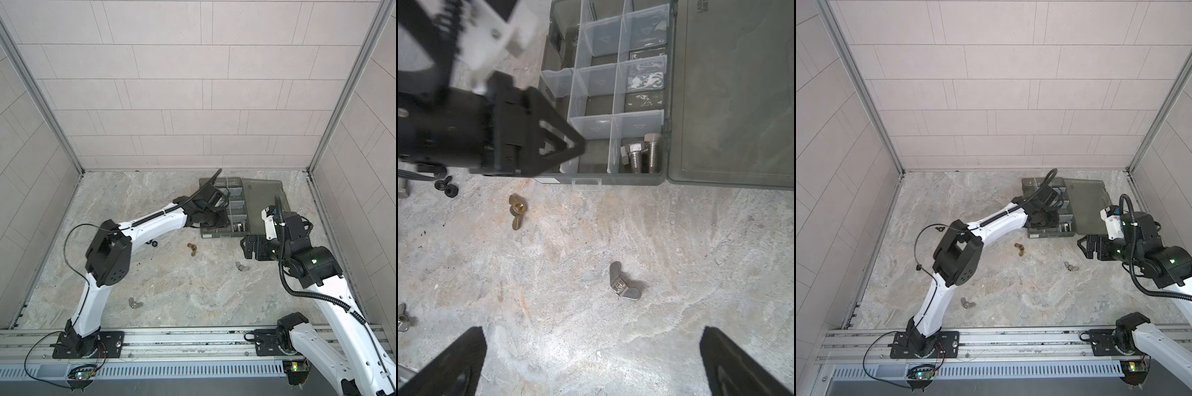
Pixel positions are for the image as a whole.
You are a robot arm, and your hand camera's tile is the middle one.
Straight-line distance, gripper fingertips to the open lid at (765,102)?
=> Roughly 35.1 cm
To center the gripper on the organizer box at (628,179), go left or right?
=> Right
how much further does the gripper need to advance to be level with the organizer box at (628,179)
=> Roughly 21.5 cm
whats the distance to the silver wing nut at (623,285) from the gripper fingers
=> Roughly 19.9 cm
